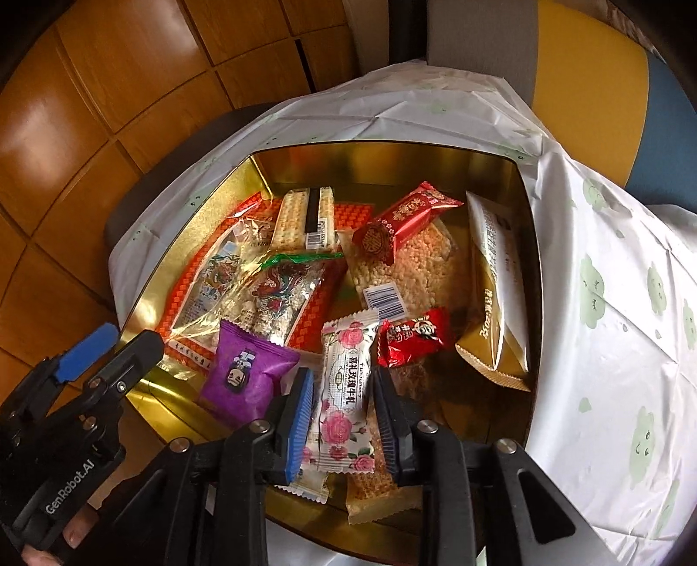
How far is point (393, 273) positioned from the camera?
16.4 centimetres

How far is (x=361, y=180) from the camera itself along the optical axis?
9.82 inches

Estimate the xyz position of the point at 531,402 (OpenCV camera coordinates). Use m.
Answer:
(0.081, 0.042, 0.089)

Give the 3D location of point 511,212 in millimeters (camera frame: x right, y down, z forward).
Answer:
(137, -74, 176)

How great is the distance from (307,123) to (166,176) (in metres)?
0.372

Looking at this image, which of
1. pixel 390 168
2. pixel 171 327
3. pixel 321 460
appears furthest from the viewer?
pixel 390 168

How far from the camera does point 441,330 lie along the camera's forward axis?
124mm

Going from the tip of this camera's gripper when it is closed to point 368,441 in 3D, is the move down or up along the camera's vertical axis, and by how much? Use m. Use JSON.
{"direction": "down", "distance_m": 0.024}

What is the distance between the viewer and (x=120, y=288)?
0.949 feet

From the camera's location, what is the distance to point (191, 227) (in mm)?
219

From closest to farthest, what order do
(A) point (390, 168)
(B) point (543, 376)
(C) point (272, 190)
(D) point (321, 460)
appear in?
(D) point (321, 460) < (B) point (543, 376) < (A) point (390, 168) < (C) point (272, 190)

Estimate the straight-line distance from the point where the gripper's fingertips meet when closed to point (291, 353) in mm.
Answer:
40

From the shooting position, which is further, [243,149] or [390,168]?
[243,149]

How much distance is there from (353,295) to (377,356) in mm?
71

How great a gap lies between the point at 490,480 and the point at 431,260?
132 millimetres

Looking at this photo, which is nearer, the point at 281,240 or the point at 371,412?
the point at 371,412

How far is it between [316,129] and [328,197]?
0.221m

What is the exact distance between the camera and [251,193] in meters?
0.275

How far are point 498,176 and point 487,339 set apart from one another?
0.538 ft

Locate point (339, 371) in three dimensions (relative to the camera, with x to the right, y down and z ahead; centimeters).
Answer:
(-0.1, 2.9, 11.6)

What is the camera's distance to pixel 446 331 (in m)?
0.123

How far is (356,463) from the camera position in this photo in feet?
0.346

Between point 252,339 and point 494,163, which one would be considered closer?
point 252,339

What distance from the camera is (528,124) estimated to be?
11.81 inches

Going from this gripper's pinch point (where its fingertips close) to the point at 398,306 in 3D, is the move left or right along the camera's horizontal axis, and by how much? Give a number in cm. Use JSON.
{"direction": "right", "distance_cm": 3.1}

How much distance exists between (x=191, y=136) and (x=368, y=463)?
916 mm

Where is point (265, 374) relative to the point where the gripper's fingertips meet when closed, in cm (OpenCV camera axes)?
(-4.3, 0.1, 0.9)
